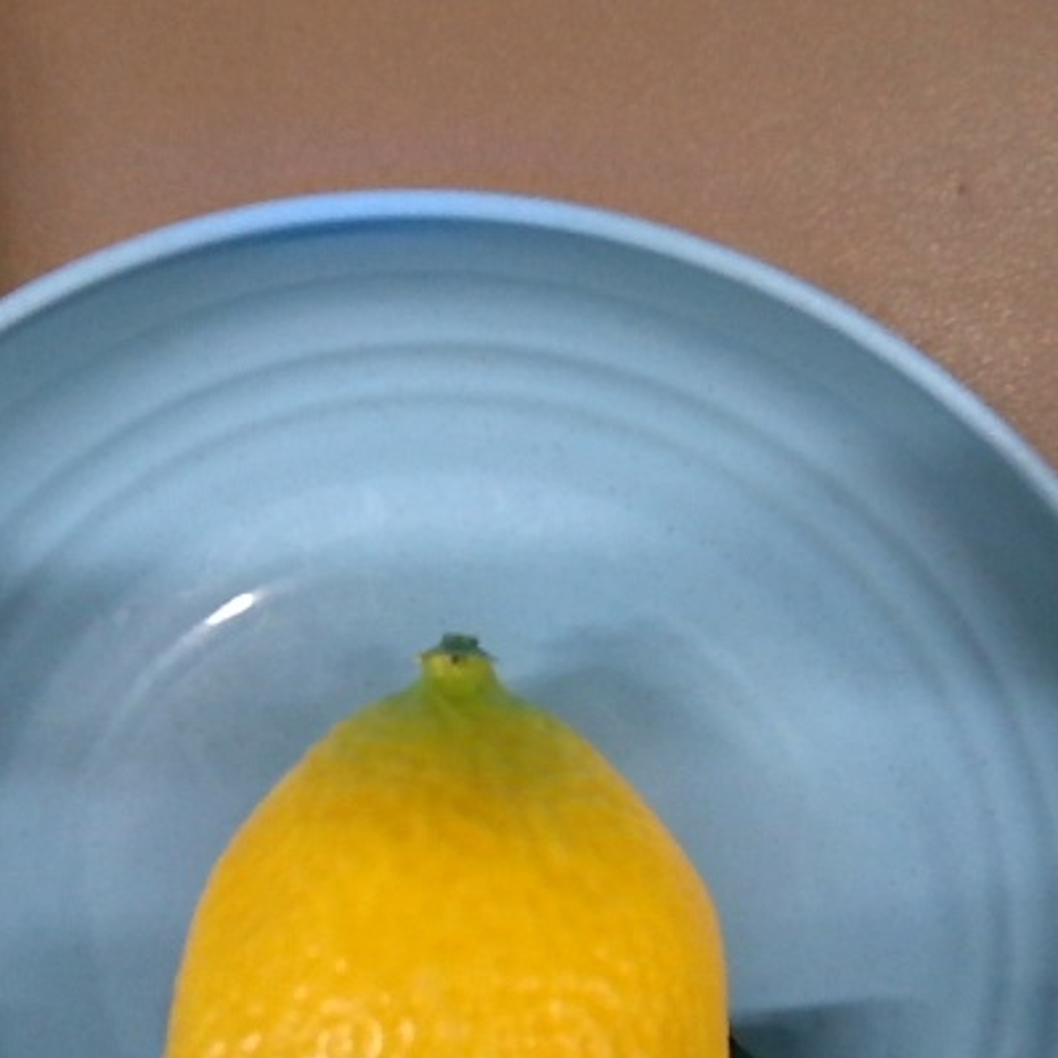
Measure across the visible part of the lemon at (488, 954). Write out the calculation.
True span ~ 5.5 cm
Edges: (184, 954), (722, 954)
Span in the image = 722 - 184 = 538 px
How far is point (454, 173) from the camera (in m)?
0.135
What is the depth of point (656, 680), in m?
0.135
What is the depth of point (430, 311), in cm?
12.1
